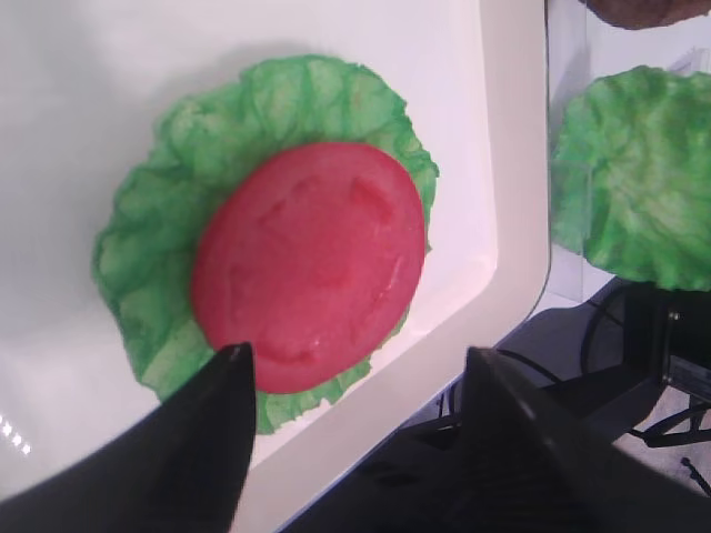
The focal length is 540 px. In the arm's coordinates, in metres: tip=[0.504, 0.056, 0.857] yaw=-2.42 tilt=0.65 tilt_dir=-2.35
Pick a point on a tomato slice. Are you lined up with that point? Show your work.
Tomato slice: pixel (311, 264)
Spot straight below the gripper: (260, 297)
Gap right in the picture: about 0.017 m
Gap up in the picture: about 0.007 m
Picture right, in the arm's axes = (cos(yaw), sin(yaw)) = (cos(-2.42), sin(-2.42)) = (-0.751, -0.661)
Picture up, in the arm's axes = (-sin(yaw), cos(yaw)) = (0.661, -0.751)
Move = gap right * picture right + gap up * picture up = 0.017 * (-0.751, -0.661) + 0.007 * (0.661, -0.751) = (-0.008, -0.016) m
Target = tip + move = (0.504, 0.056) + (-0.008, -0.016) = (0.496, 0.040) m
Distance to move = sqrt((-0.008)^2 + (-0.016)^2) = 0.018 m
Lined up (within 0.02 m)? 0.018 < 0.02, so yes
